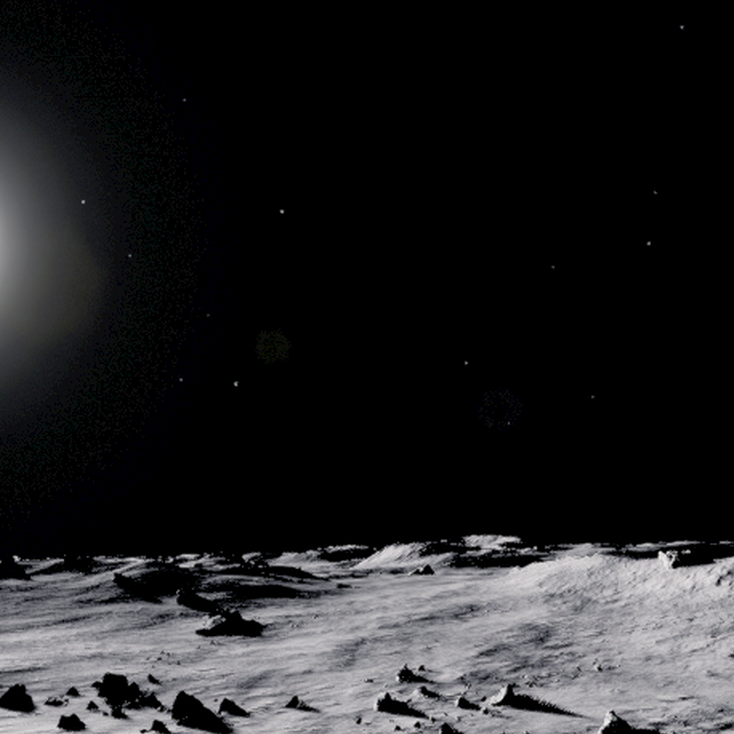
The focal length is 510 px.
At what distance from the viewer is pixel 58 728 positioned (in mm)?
25596

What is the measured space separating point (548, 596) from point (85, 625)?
6897cm

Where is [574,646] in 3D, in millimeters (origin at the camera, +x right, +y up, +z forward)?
(17719, -24109, 43152)

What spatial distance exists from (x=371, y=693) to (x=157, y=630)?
4891cm

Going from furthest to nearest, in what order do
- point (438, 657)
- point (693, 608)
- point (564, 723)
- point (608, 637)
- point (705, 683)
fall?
point (693, 608), point (608, 637), point (438, 657), point (705, 683), point (564, 723)

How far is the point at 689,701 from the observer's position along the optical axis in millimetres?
27123

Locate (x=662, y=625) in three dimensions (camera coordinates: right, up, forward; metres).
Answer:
(28.61, -25.32, 48.90)

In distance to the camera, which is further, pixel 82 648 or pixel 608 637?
pixel 82 648

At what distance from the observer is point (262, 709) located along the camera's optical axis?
2874 centimetres

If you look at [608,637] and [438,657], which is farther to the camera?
[608,637]

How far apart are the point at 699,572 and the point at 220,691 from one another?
222 ft

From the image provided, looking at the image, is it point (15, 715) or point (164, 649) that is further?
point (164, 649)

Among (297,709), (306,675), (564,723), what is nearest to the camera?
(564,723)

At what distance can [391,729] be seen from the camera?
23845mm

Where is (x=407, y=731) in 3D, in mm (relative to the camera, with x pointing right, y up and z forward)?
(1911, -17064, 23468)

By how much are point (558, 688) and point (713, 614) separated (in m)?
32.2

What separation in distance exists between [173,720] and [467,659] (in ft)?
76.2

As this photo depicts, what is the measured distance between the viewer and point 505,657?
132 feet

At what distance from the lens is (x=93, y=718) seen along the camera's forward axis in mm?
27528

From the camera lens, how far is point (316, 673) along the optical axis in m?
38.2

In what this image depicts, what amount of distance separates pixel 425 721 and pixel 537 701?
23.7ft

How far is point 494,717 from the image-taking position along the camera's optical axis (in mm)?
25316

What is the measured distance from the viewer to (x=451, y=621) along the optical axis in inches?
2489
